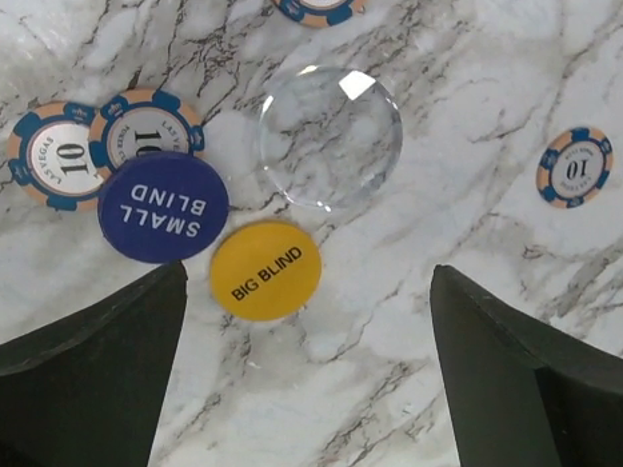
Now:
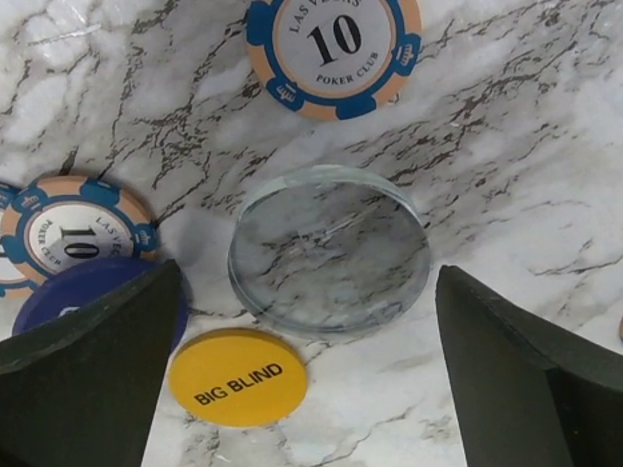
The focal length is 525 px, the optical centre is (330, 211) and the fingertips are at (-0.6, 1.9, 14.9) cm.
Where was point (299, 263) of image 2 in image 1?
[308, 146]
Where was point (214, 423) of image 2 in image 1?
[247, 321]
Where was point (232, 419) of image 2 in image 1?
[263, 313]
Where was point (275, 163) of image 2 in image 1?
[286, 67]
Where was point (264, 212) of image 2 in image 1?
[281, 104]
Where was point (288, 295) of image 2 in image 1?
[302, 176]
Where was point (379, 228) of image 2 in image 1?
[363, 110]
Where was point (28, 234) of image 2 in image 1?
[110, 139]
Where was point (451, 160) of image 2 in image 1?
[404, 54]
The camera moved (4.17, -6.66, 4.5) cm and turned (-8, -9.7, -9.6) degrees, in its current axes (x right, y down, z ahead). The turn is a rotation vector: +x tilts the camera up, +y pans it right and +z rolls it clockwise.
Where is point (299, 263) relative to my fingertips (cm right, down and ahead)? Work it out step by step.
Match in image 1: (308, 146)
Lens distortion: small
Corrected for the turn = (308, 146) rotated by (8, 9.7, 9.6) degrees = (416, 74)
Disparity in y = 74 − 263 = -189 px
Pixels from centre = 74 − 211 = -137 px
Depth = (focal length × move down − pixels from centre × move ahead) ÷ disparity = (525 × (-6.66) − (-137) × 4.5) ÷ (-189) = (-3496.5 − (-616.5)) ÷ (-189) = -2880 ÷ (-189) = 15.2 cm
Right of the camera = (x − centre x) × depth ÷ focal length = (299 − 330) × 15.2 ÷ 525 = -0.9 cm
Down from the camera = (y − centre y) × depth ÷ focal length = (263 − 211) × 15.2 ÷ 525 = 1.5 cm
From the fingertips = (right, down, depth) − fingertips = (-0.9, 1.5, 15.2) − (-0.6, 1.9, 14.9) = (-0.3, -0.4, 0.3) cm
Would closing now pinch that exact spot? yes
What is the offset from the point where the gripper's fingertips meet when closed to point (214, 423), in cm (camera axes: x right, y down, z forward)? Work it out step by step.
Match in image 1: (247, 321)
Lens distortion: small
Corrected for the turn = (247, 321) rotated by (8, 9.7, 9.6) degrees = (326, 238)
Disparity in y = 238 − 423 = -185 px
Pixels from centre = 238 − 211 = 27 px
Depth = (focal length × move down − pixels from centre × move ahead) ÷ disparity = (525 × (-6.66) − 27 × 4.5) ÷ (-185) = (-3496.5 − 121.5) ÷ (-185) = -3618 ÷ (-185) = 19.6 cm
Right of the camera = (x − centre x) × depth ÷ focal length = (214 − 330) × 19.6 ÷ 525 = -4.3 cm
Down from the camera = (y − centre y) × depth ÷ focal length = (423 − 211) × 19.6 ÷ 525 = 7.9 cm
From the fingertips = (right, down, depth) − fingertips = (-4.3, 7.9, 19.6) − (-0.6, 1.9, 14.9) = (-3.7, 6.0, 4.7) cm
Would closing now pinch that exact spot? no
